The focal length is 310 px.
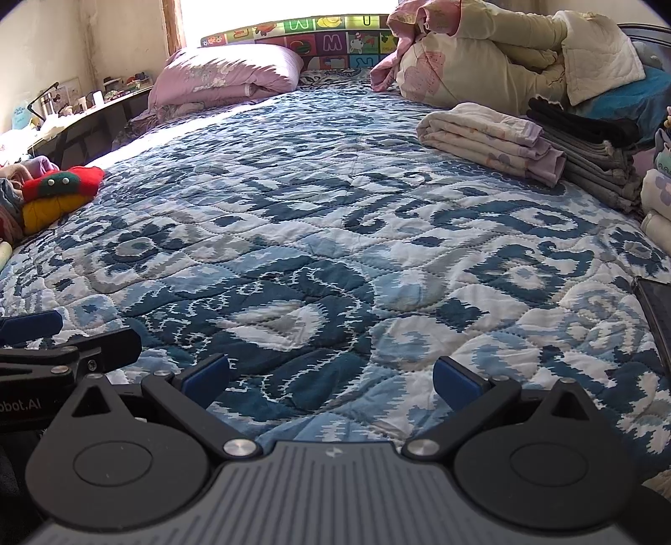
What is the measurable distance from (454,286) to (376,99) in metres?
0.905

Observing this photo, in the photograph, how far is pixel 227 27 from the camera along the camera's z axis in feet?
4.353

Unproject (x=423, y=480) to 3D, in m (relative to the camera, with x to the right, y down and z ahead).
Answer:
(0.017, 0.036, 0.048)

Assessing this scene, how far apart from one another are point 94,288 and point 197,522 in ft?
1.075

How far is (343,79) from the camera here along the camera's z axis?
1.419 meters

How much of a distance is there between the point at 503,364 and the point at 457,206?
0.208m

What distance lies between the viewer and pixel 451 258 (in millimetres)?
258

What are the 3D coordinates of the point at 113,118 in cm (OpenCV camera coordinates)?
(-159.1, -121.1, 163.1)

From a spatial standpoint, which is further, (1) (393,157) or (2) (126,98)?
(2) (126,98)

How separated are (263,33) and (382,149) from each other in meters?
1.546

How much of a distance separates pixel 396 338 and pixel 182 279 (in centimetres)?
19.5

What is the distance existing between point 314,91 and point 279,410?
137.0cm

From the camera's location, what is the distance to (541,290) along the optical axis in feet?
0.720

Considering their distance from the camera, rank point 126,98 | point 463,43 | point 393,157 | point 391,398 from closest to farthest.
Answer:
point 391,398 < point 393,157 < point 463,43 < point 126,98

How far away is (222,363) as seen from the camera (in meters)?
0.124

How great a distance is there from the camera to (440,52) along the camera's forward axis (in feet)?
2.251

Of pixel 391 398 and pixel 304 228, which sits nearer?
pixel 391 398

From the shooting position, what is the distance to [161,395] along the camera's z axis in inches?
2.85

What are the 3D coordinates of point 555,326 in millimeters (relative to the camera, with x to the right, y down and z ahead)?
(171, 33, 192)

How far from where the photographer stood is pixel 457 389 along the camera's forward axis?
0.107 m

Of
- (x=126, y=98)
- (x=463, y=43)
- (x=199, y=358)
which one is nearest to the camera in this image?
(x=199, y=358)

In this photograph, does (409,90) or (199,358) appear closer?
(199,358)

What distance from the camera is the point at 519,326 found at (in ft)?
0.644
